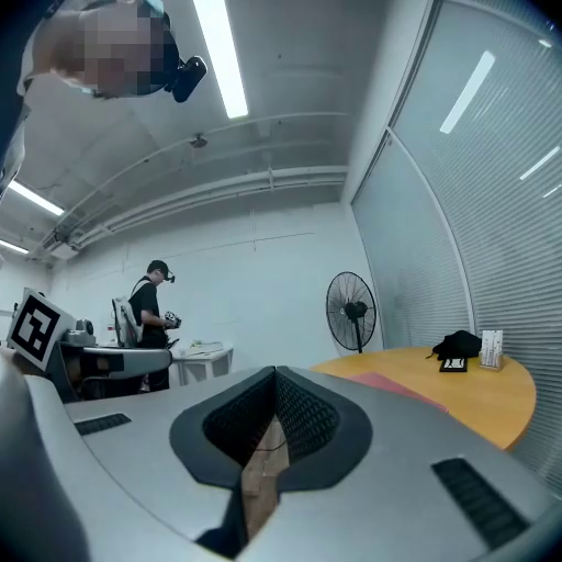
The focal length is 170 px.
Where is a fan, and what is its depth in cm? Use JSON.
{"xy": [349, 298], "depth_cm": 160.7}
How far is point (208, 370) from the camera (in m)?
1.347
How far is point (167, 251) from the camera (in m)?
2.244
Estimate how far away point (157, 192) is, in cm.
231.2
